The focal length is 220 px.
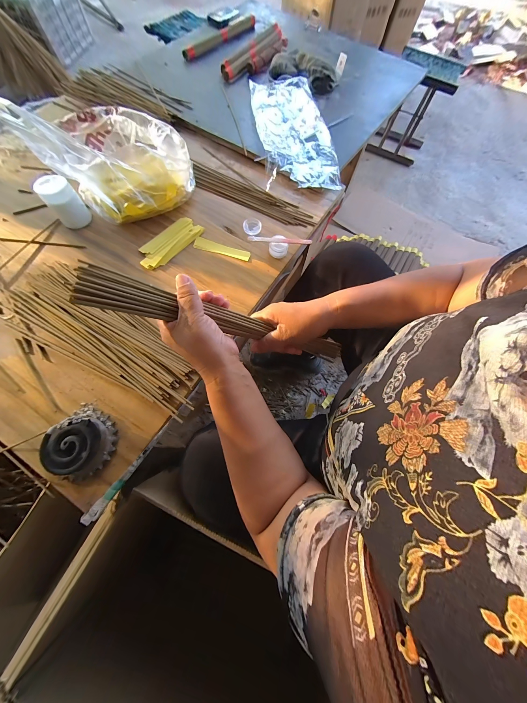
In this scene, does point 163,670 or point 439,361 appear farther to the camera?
point 163,670

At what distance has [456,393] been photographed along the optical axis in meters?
0.162

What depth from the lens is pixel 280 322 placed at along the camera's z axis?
0.914 ft

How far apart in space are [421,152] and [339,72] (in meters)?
0.976

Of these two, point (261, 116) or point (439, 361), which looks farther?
point (261, 116)

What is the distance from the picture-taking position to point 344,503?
0.677 feet

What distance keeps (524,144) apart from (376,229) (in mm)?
1207

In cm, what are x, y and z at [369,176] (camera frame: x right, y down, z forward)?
(53.8, -89.2, 113.9)

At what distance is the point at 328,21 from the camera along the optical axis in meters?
1.045

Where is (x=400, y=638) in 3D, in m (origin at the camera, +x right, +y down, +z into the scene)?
(0.067, 0.139, 0.108)

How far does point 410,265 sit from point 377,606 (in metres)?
0.957

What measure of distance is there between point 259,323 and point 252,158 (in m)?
0.480

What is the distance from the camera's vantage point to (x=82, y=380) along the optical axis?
13.41 inches

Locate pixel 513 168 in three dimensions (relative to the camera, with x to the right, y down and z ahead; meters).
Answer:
(1.348, -0.985, 1.203)

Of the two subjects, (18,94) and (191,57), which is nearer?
(191,57)

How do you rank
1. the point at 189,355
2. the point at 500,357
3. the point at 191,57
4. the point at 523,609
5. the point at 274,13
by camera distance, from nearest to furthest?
the point at 523,609
the point at 500,357
the point at 189,355
the point at 191,57
the point at 274,13

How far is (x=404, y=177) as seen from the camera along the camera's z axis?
1162 mm

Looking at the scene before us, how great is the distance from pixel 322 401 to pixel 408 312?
532mm

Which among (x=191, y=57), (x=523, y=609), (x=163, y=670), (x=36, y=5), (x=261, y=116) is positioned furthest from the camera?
(x=36, y=5)

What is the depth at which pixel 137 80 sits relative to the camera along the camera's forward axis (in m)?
0.595

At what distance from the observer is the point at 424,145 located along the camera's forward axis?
125.6 cm

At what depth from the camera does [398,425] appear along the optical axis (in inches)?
7.06
